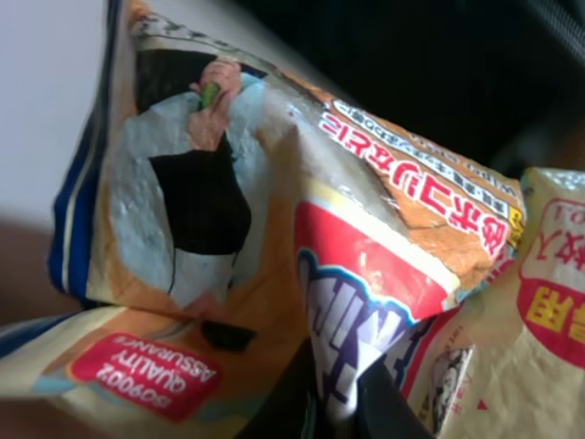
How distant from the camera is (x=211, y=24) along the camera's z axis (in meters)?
0.523

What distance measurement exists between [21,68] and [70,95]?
0.049m

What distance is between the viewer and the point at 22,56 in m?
0.444

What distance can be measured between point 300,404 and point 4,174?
0.579 meters

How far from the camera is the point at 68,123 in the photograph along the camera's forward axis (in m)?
0.503

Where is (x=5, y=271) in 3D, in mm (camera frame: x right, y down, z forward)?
(-346, 63, 511)

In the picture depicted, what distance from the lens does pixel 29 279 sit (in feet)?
1.719

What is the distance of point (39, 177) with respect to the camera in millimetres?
533

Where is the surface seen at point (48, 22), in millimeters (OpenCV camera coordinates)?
(-251, -204, 433)

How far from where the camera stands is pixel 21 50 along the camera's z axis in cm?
44.1

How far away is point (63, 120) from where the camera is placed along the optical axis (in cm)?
49.8

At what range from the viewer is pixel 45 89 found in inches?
18.54

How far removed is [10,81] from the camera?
0.456 m

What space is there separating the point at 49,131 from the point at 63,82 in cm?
6.6

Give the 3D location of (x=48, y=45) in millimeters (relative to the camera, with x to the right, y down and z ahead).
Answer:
(-259, -185, 446)
